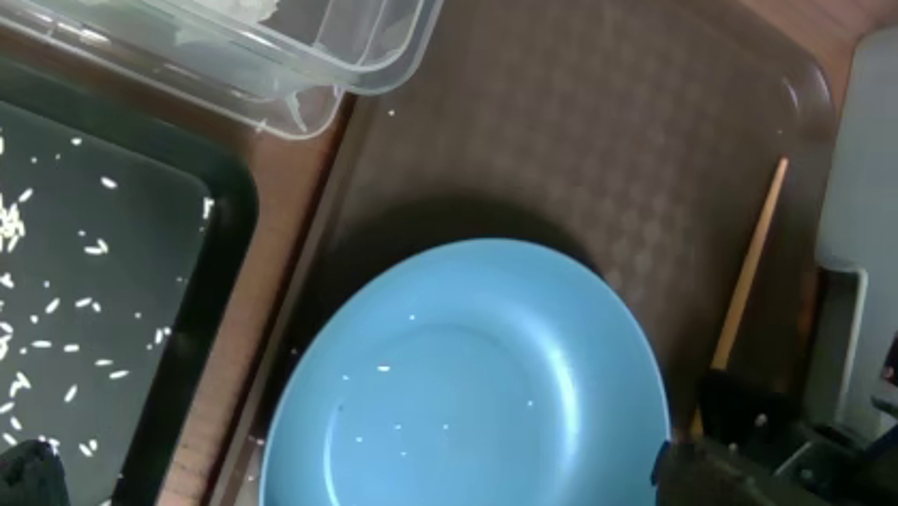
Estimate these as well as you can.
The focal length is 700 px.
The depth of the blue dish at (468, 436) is 33.9 centimeters.
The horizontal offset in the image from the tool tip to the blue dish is 5.4 centimeters to the right.
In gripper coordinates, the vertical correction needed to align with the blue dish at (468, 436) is 16.7 centimeters down.
